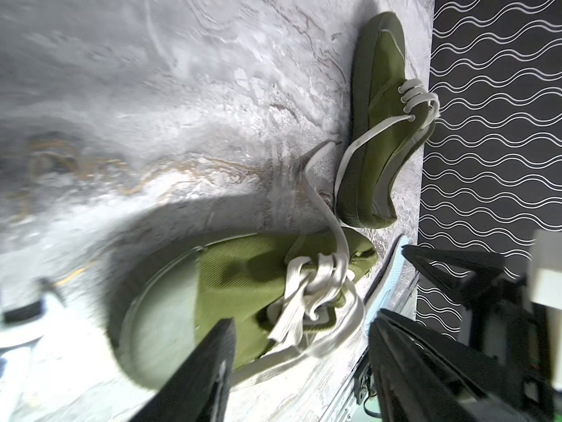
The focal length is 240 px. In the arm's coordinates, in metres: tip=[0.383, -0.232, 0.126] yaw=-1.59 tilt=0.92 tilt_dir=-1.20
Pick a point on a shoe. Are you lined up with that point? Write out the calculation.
Shoe: at (234, 278)
Going straight down, the gripper lands at: (199, 270)
Gap right in the picture ~ 0.019 m
Gap up in the picture ~ -0.010 m
Picture right, in the arm's axes = (cos(yaw), sin(yaw)) = (cos(-1.59), sin(-1.59)) = (-0.019, -1.000)
Picture up, in the arm's axes = (-sin(yaw), cos(yaw)) = (1.000, -0.019)
Move = gap right * picture right + gap up * picture up = 0.019 * (-0.019, -1.000) + (-0.010) * (1.000, -0.019) = (-0.010, -0.019) m
Target = tip + move = (0.383, -0.232) + (-0.010, -0.019) = (0.373, -0.251) m
Distance to move = sqrt((-0.010)**2 + (-0.019)**2) = 0.021 m
Lined up (within 0.02 m)? 0.021 >= 0.02, so no
